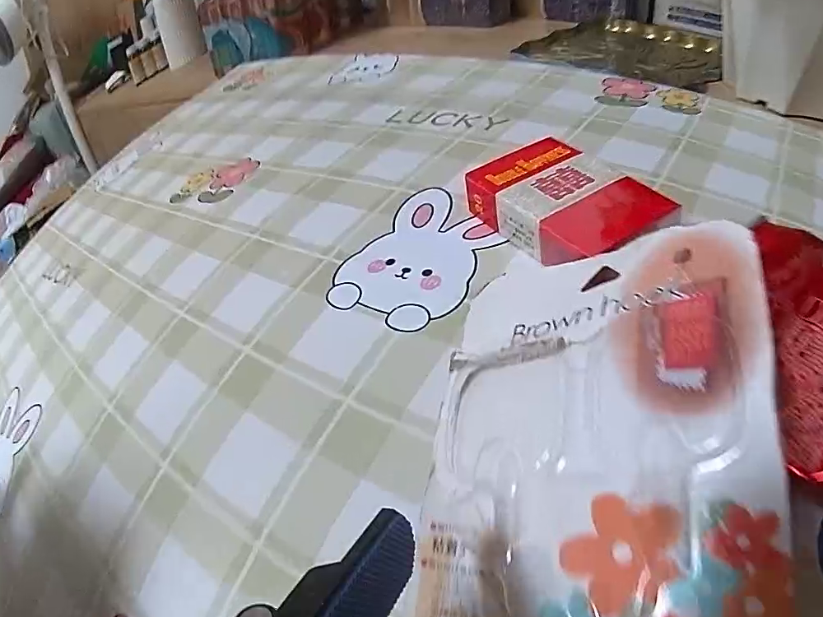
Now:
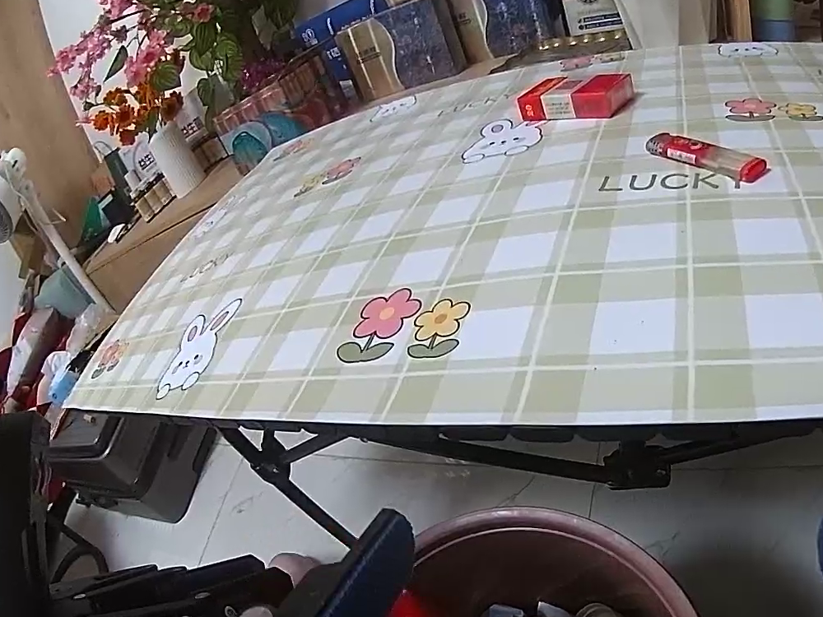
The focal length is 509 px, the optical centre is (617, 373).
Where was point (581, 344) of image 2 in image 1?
out of view
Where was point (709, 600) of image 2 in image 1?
out of view
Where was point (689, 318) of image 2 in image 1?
out of view
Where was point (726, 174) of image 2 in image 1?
out of view
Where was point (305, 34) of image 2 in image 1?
out of view
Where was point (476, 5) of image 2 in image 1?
out of view
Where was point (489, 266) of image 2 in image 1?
out of view
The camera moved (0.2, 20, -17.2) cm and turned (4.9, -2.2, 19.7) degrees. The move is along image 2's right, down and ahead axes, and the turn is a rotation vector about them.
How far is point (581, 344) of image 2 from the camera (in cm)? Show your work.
Same point in image 1: out of view, so can't triangulate
Depth ≈ 21.7 cm
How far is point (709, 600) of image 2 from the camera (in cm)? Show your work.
Same point in image 1: out of view, so can't triangulate
Depth ≈ 60.1 cm
